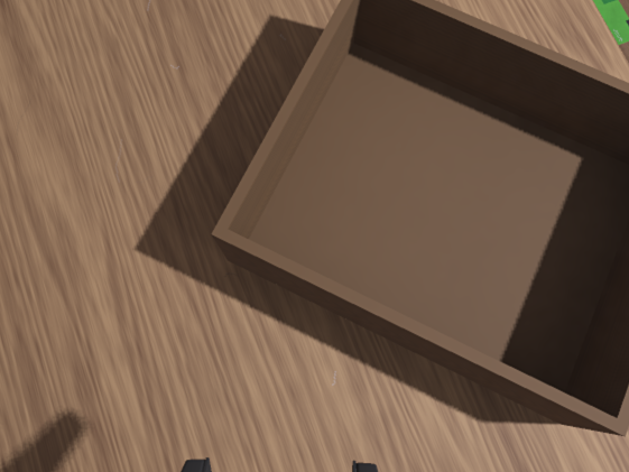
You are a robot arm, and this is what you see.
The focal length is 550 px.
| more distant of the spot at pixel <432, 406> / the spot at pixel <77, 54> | The spot at pixel <77, 54>. |
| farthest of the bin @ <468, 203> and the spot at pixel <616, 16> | The spot at pixel <616, 16>. |
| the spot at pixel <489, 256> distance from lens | 26 cm. |
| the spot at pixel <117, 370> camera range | 25 cm. |
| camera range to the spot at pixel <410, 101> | 28 cm. |
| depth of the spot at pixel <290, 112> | 23 cm. |
